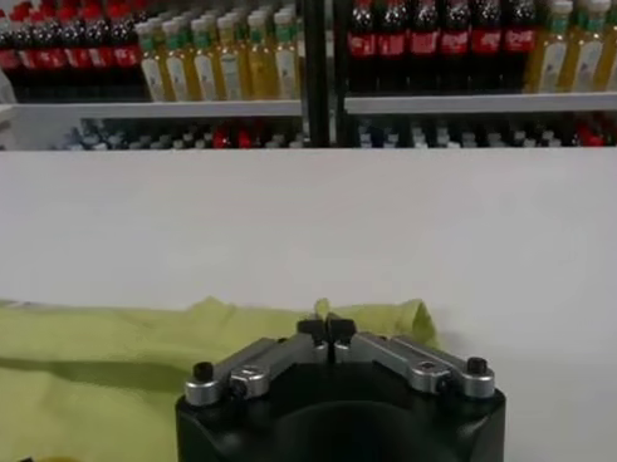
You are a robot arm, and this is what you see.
> Check the photo: how much farther is the spot at (98, 45) than the spot at (120, 411)?
A. 833 millimeters
B. 404 millimeters
C. 580 millimeters
A.
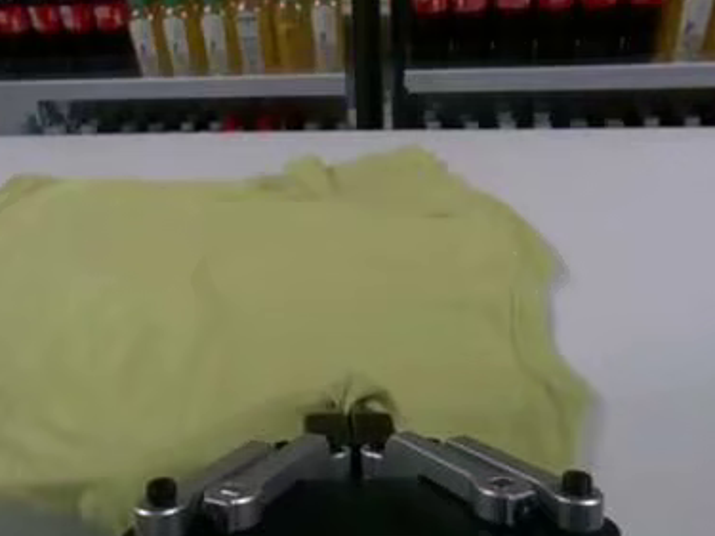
> Check the photo: how much farther is the spot at (96, 10) than the spot at (601, 250)?
A. 1595 millimeters
B. 732 millimeters
C. 336 millimeters
B.
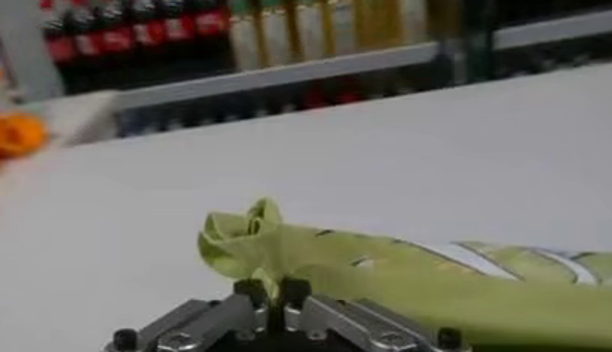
> Check the photo: how much farther is the spot at (144, 33) than the spot at (522, 271)?
A. 755 millimeters
B. 342 millimeters
C. 508 millimeters
A.
